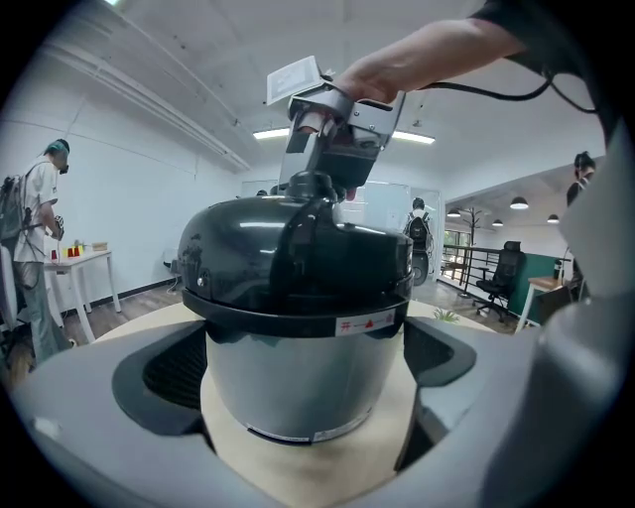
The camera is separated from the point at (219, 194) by 3.36 m.
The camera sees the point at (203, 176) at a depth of 2.74 m.
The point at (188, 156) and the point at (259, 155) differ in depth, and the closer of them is the point at (188, 156).
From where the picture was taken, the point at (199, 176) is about 2.62 m away.
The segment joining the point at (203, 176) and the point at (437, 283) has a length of 6.39 m.
